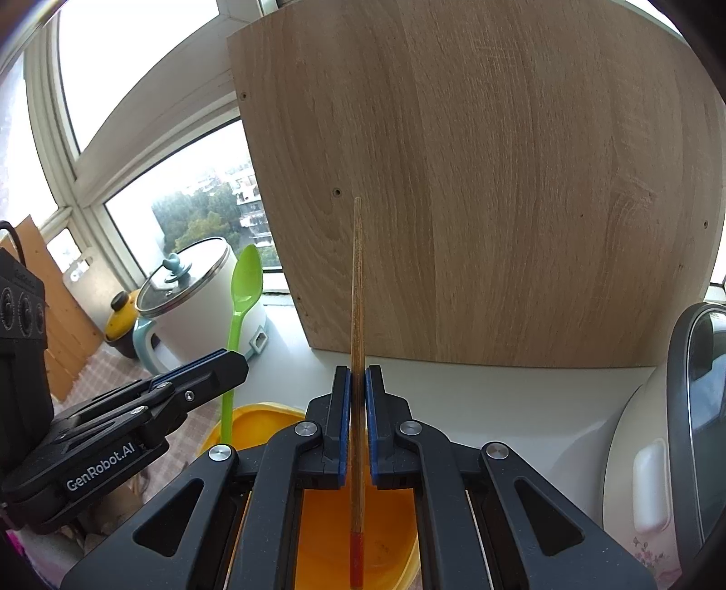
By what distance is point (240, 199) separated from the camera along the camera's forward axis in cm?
42.4

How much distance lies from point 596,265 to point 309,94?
0.304m

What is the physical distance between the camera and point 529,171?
0.174 meters

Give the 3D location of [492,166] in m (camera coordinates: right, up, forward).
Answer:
(0.107, 0.107, 0.183)

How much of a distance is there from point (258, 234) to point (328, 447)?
1.510 ft

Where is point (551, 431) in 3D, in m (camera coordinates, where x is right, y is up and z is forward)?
(0.203, -0.137, 0.218)

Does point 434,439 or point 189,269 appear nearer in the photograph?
point 434,439

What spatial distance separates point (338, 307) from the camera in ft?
1.061

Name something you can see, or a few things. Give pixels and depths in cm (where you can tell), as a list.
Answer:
- green spoon (241, 309): 15.5 cm
- chopstick (357, 295)
- rice cooker (672, 431)
- yellow bowl (254, 422): 16.9 cm

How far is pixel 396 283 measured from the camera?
0.278 metres

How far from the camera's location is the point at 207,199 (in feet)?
1.437

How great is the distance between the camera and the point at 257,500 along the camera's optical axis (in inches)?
1.95

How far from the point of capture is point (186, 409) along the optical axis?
10.4cm

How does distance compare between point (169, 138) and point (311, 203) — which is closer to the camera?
point (311, 203)

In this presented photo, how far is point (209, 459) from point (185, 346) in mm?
315

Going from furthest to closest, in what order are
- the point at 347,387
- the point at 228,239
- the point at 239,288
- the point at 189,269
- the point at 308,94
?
the point at 228,239, the point at 189,269, the point at 308,94, the point at 239,288, the point at 347,387

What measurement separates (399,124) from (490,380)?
27.9cm

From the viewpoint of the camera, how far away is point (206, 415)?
0.325 m
